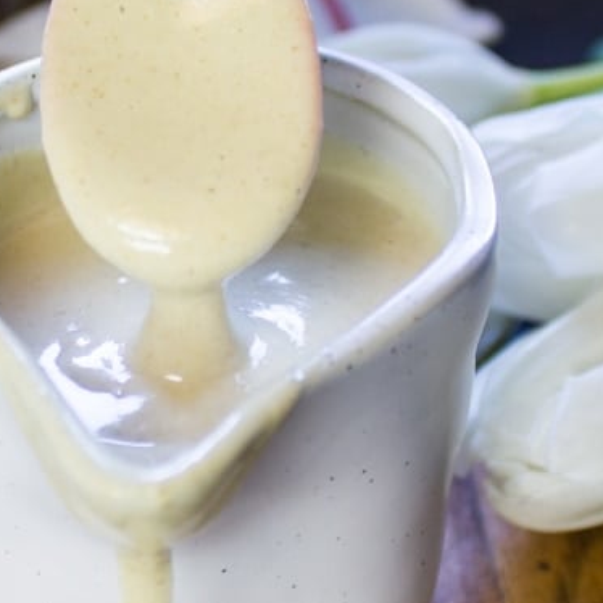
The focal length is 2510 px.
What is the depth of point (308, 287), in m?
0.444
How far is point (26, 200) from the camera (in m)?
0.455
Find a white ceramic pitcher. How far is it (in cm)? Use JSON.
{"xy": [287, 507], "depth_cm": 39.6}
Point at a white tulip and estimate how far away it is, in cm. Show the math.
Location: (440, 65)
Opposite edges: (324, 37), (529, 99)
Apparent span = √((529 − 324)² + (99 − 37)²) = 214 px
Actual span ≈ 4.8 cm
Depth = focal length × actual span ÷ apparent span = 2510 × 4.8 ÷ 214 = 56.3 cm
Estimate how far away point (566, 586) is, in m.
0.467
